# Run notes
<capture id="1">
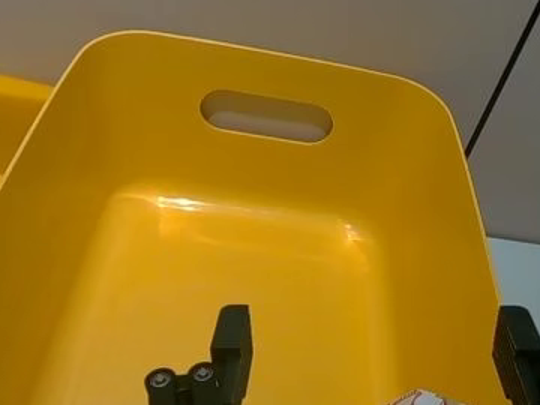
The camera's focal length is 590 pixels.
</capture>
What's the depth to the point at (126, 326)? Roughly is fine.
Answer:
338 mm
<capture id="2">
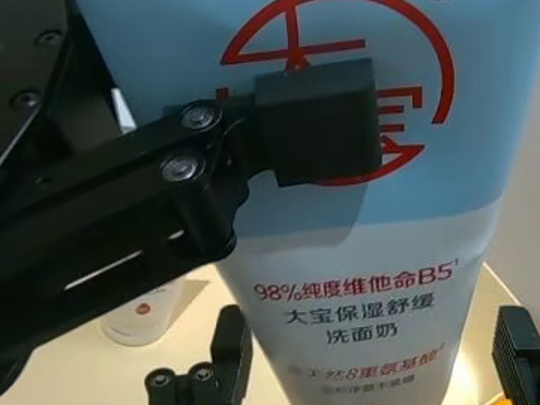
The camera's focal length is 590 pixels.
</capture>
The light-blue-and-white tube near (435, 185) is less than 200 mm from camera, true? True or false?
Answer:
True
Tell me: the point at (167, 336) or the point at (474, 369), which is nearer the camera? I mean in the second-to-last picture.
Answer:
The point at (474, 369)
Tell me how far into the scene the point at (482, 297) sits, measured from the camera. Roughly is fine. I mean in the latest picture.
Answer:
431 mm
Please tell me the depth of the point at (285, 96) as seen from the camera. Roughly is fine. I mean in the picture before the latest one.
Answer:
351 mm
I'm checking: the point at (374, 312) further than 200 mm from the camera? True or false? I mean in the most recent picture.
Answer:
False
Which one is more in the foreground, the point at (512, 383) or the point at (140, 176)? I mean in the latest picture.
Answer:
The point at (140, 176)
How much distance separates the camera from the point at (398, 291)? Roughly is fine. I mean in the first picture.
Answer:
356 mm
